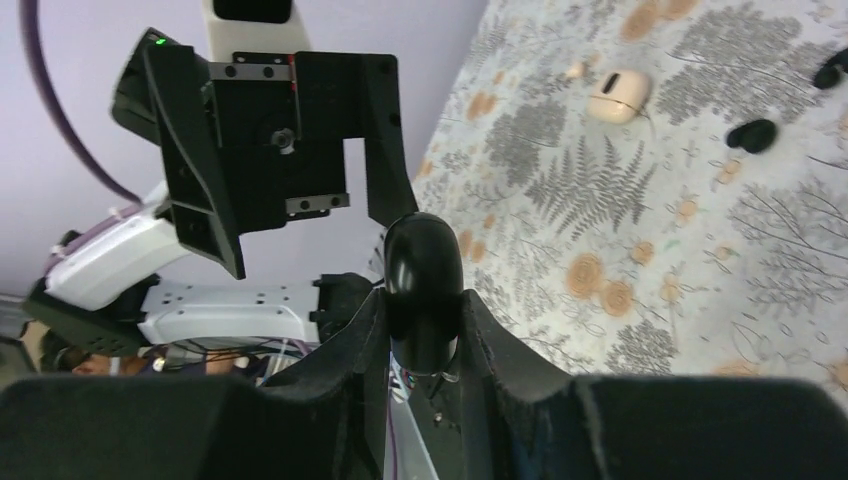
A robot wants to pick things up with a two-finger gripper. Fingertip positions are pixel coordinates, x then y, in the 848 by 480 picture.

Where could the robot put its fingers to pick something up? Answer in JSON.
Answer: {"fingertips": [[719, 128], [790, 149]]}

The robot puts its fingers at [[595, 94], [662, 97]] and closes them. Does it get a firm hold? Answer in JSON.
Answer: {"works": true}

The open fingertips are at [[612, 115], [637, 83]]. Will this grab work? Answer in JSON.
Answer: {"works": false, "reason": "too_narrow"}

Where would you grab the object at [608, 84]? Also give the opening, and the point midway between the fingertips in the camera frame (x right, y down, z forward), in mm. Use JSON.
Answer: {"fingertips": [[599, 133], [651, 62]], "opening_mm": 68, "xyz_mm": [170, -126, 372]}

